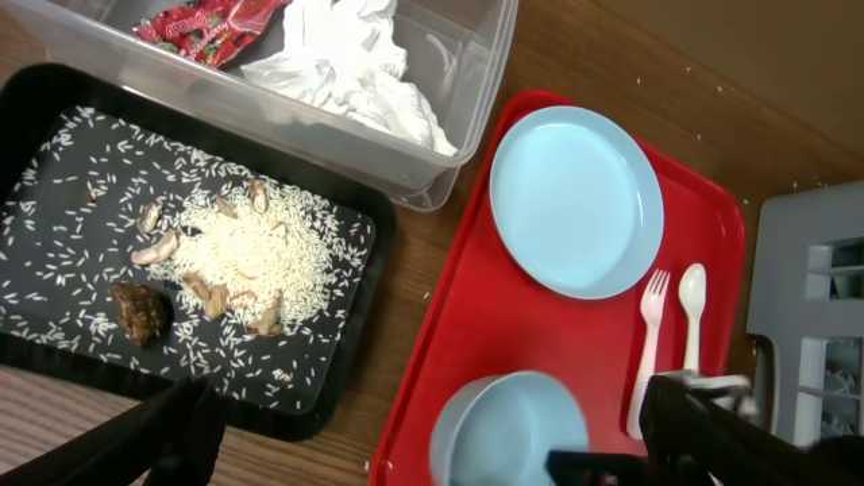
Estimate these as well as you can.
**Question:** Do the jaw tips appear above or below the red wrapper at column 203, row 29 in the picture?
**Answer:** below

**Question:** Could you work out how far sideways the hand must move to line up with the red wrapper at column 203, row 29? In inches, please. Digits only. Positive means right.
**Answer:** -7.3

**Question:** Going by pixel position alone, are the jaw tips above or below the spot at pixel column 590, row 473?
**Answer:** above

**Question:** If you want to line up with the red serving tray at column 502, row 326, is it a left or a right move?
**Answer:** right

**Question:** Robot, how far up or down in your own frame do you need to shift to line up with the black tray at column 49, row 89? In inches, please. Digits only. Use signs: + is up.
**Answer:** 1.4

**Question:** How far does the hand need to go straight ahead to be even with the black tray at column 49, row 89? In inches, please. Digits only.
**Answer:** 9.8

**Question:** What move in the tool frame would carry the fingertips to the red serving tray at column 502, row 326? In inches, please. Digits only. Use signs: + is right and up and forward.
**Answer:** [2.4, -6.3, 9.6]

